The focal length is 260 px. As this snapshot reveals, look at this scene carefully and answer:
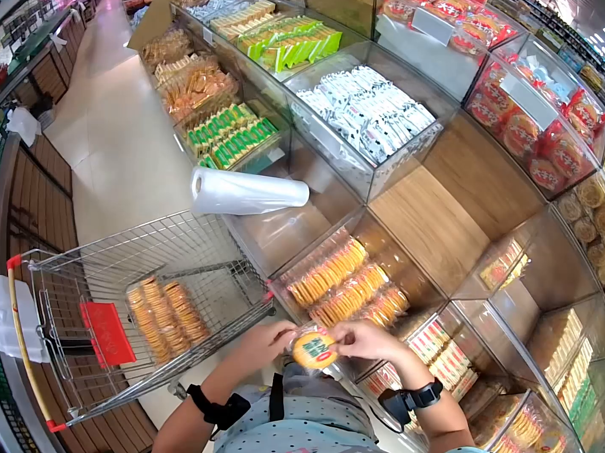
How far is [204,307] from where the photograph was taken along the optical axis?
0.88m

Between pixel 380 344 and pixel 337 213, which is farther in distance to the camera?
pixel 337 213

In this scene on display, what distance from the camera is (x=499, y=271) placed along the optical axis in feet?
1.65

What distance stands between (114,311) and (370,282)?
84.6 cm

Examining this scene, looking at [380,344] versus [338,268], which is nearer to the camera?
[380,344]

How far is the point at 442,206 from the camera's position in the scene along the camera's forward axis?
626 millimetres

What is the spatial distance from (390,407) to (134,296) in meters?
0.93

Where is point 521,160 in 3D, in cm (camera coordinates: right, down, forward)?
(47.3, -14.0, 40.7)

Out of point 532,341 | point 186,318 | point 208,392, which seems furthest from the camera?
point 186,318

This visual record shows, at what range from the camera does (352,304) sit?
2.194 feet

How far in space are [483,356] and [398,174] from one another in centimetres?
59.1

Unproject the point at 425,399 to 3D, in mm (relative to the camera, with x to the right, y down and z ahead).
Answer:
(175, 262, 295)

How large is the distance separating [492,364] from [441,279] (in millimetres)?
347

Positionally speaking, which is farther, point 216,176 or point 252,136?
point 252,136

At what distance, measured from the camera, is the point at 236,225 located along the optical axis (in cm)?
75.9

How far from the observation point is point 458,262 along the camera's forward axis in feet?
1.85

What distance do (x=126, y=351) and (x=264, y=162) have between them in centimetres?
77.4

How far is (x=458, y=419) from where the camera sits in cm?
26.4

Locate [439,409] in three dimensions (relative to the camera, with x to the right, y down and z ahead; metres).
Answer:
(0.196, 0.281, 0.280)

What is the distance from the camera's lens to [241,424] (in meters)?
0.34

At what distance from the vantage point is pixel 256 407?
0.37 metres

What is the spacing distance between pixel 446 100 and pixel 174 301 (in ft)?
3.38

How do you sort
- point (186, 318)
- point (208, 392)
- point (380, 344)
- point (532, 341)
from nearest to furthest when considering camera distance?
point (208, 392)
point (380, 344)
point (532, 341)
point (186, 318)
